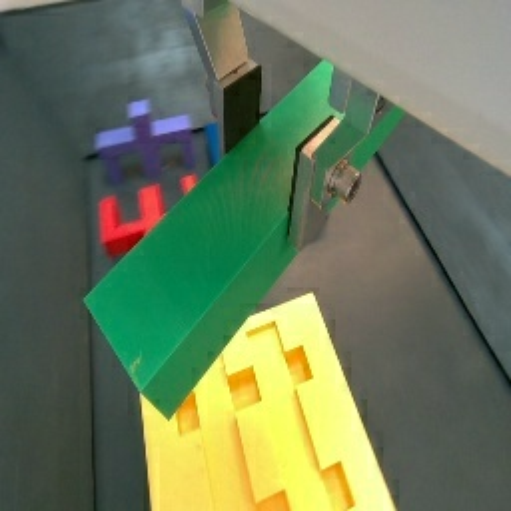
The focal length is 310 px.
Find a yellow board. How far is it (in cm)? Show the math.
Pixel: (276, 424)
Endpoints: (149, 478), (352, 400)
Size in pixels = sqrt((352 - 149)**2 + (478 - 400)**2) = 217 px
True size ~ 22.7 cm
Distance = focal length * true size / size in pixels = 310 * 22.7 / 217 = 32.4 cm
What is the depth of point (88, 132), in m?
0.586
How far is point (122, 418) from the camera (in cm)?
39.2
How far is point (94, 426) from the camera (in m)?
0.387
